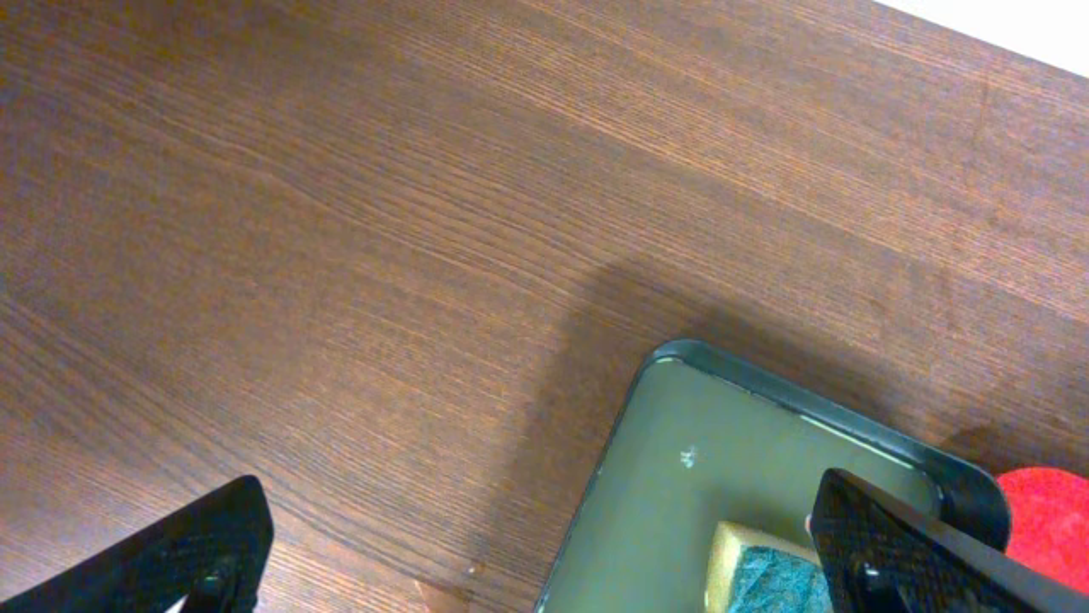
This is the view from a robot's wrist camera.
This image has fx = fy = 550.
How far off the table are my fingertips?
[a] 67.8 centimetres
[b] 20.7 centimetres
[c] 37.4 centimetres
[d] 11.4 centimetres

[b] 20.7 centimetres

